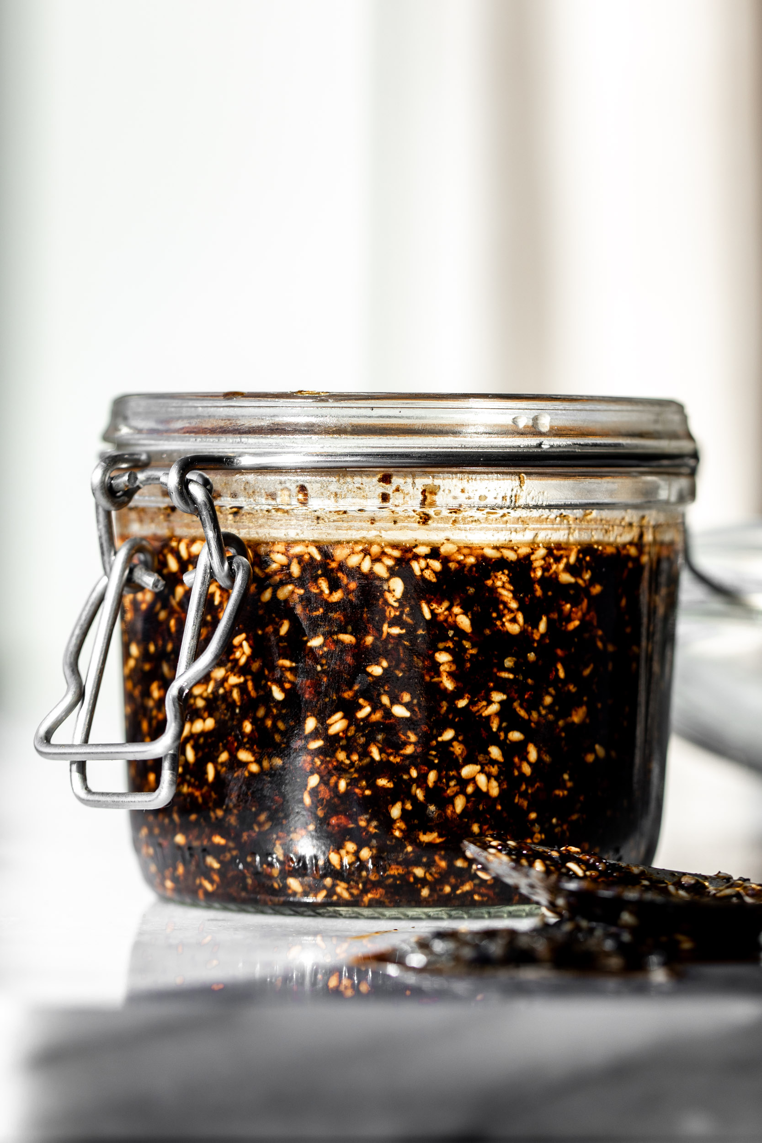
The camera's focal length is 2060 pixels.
the glass jar real width: 0.113 m.
the glass jar lip len: 0.100 m.
the glass jar lip distance from lens: 0.349 m.
